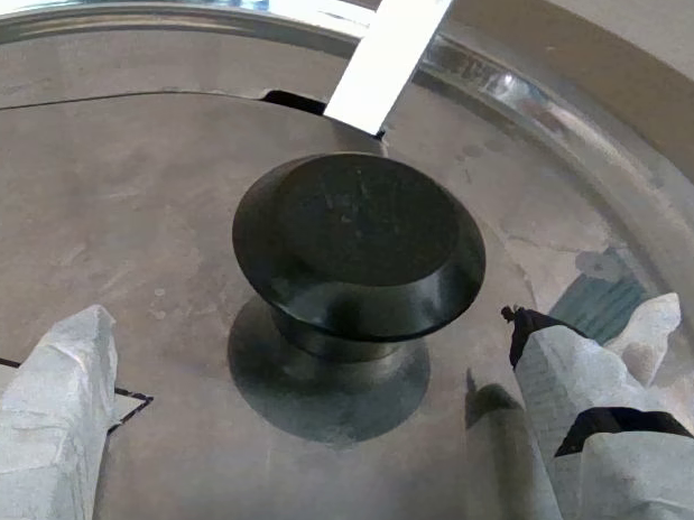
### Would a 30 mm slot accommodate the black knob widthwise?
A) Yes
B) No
B) No

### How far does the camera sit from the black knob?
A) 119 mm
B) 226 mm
A) 119 mm

